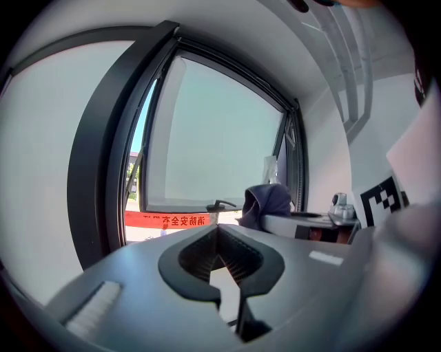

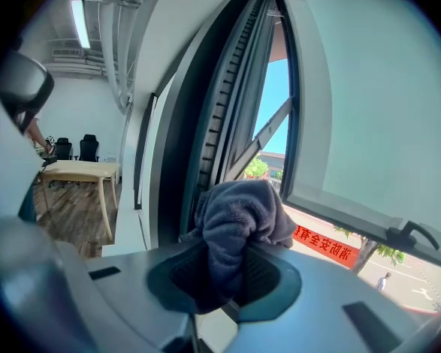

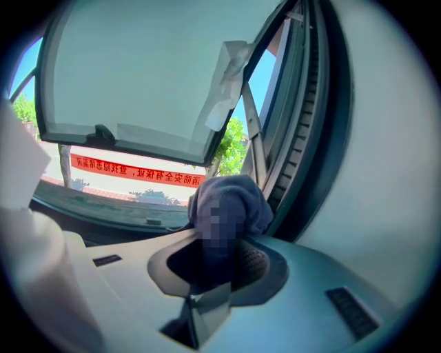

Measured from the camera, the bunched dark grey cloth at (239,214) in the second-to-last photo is 0.078 meters away.
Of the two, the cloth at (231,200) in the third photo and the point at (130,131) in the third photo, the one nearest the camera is the cloth at (231,200) in the third photo.
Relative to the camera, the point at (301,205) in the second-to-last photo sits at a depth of 0.290 meters.
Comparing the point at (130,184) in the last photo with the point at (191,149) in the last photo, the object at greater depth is the point at (130,184) in the last photo.
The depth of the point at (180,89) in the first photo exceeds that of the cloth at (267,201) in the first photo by 0.234 meters.
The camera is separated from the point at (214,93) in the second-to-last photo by 0.102 meters.
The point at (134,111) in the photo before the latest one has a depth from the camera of 1.683 meters.
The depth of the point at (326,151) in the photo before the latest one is 0.227 meters.
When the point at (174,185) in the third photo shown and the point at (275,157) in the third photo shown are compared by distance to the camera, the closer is the point at (275,157) in the third photo shown.
